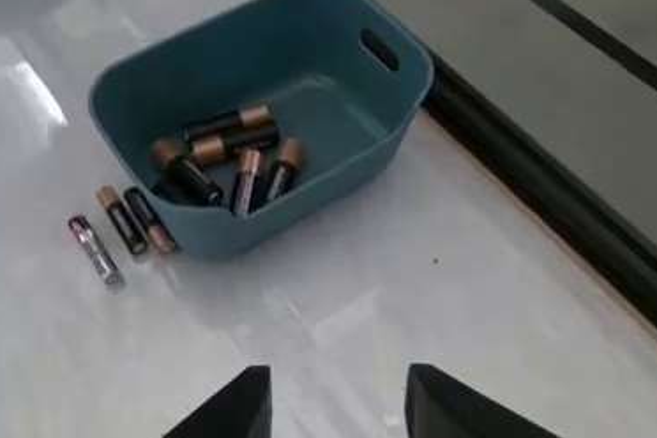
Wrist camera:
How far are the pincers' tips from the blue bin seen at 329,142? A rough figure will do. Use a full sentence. From the end effector fingertips to the blue bin seen at 329,142 it is 0.25 m.
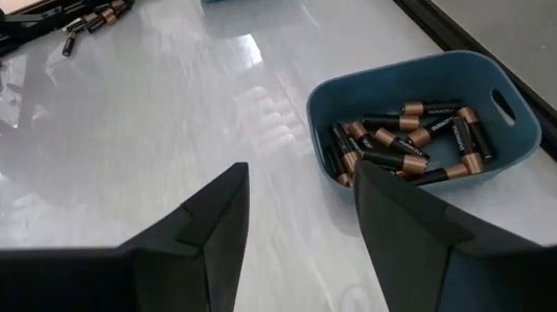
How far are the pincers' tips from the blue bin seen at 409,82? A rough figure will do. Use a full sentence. From the end effector fingertips to the blue bin seen at 409,82 it is 0.23 m.
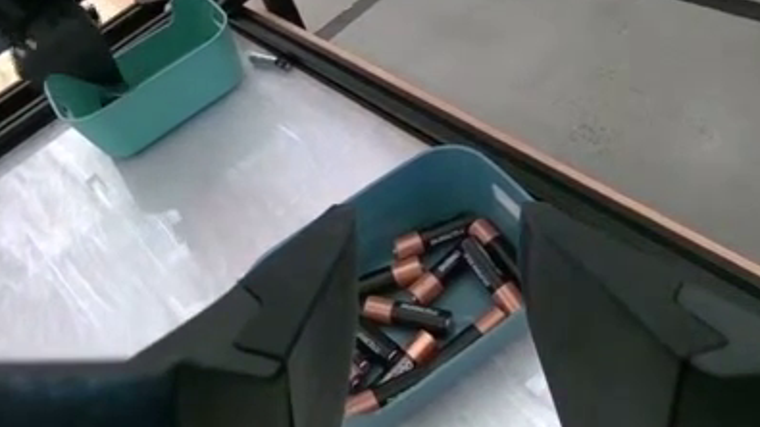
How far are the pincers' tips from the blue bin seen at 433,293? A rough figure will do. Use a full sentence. From the end effector fingertips to the blue bin seen at 433,293 it is 0.25 m.
